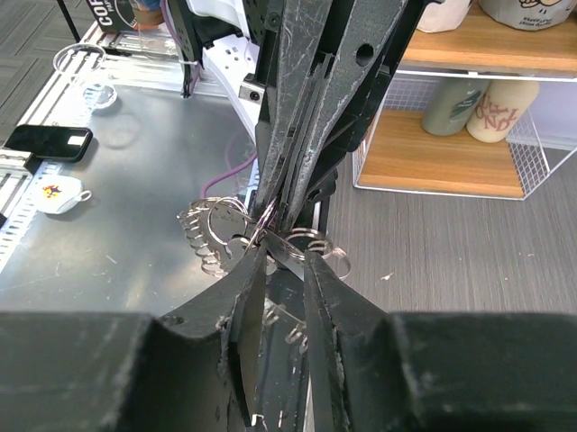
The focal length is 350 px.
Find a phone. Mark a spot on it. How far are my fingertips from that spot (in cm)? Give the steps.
Where the fingertips would meet: pixel (283, 258), depth ≈ 14.9 cm
Phone: pixel (57, 143), depth ≈ 62.1 cm
Ahead = object depth - fingertip depth = 62.1 - 14.9 = 47.2 cm
Right of the fingertips ≈ -41.0 cm
Down from the fingertips ≈ -14.6 cm
Distance = sqrt(ahead^2 + right^2 + down^2) = sqrt(47.2^2 + (-41.0)^2 + (-14.6)^2) = 64.2 cm
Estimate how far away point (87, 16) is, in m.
1.93
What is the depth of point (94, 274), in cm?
52.0
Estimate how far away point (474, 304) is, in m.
0.52
